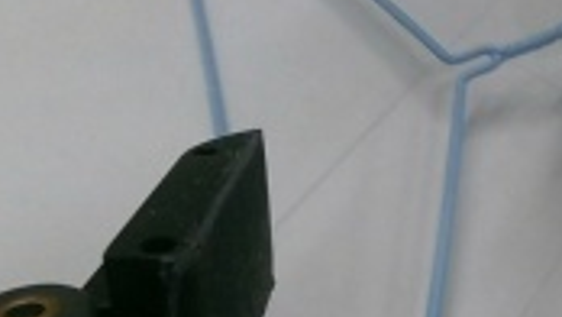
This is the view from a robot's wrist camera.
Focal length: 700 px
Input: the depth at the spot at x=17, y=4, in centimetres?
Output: About 34.2 cm
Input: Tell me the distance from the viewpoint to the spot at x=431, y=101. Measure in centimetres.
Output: About 29.8 cm
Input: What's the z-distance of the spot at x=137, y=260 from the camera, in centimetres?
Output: About 8.0 cm
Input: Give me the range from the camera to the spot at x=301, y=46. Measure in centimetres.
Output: About 32.2 cm
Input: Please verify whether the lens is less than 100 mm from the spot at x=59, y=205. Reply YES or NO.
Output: NO
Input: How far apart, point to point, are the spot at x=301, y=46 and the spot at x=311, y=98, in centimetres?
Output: About 3.2 cm
